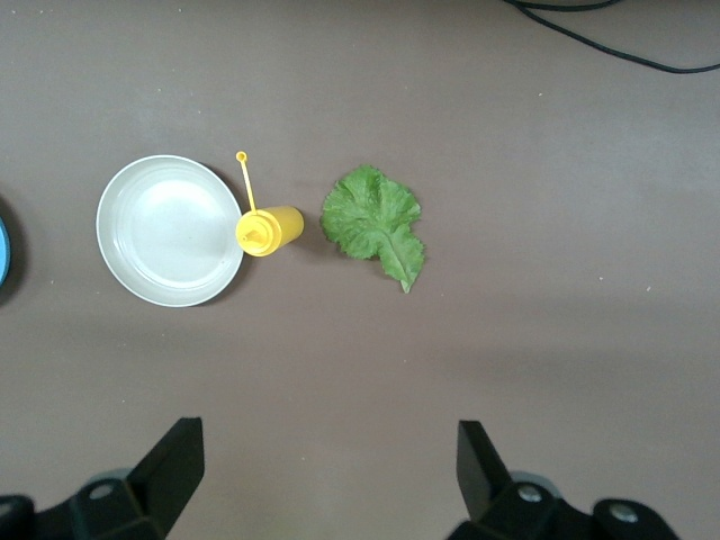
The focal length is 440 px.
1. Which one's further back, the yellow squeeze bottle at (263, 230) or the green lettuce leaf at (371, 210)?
Looks like the green lettuce leaf.
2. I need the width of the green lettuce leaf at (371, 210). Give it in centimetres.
I'd say 14 centimetres.
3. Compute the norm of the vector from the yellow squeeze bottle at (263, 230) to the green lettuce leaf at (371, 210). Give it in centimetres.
They're about 17 centimetres apart.
